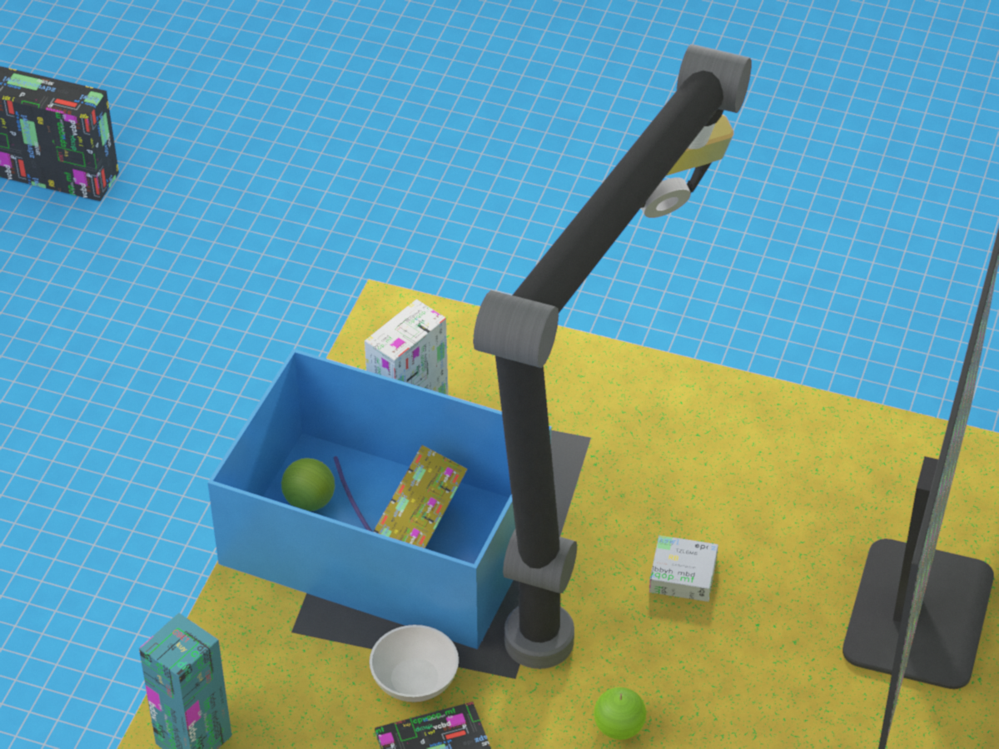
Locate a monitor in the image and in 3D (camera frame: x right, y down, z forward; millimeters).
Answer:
(949, 574), at (604, 269, 3465)

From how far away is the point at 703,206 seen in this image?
5132 mm

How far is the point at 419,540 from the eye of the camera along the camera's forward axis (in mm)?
3417

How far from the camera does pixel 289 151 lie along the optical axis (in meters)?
5.25

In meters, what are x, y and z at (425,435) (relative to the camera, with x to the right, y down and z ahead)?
(-0.101, 0.084, 3.545)

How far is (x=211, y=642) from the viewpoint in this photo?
124.08 inches

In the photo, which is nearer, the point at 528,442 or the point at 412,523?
the point at 528,442

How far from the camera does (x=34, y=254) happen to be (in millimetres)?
5048

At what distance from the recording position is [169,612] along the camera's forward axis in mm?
4446

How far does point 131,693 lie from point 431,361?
104.5 centimetres

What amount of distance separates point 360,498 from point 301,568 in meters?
0.18

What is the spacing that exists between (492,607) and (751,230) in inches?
72.73

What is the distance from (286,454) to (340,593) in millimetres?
272

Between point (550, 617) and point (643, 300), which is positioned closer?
point (550, 617)

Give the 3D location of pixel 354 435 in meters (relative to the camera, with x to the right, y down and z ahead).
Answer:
(-0.203, 0.086, 3.608)

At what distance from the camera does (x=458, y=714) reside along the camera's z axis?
10.861 ft

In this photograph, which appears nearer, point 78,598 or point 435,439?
point 435,439

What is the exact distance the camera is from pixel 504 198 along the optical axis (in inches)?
202.78
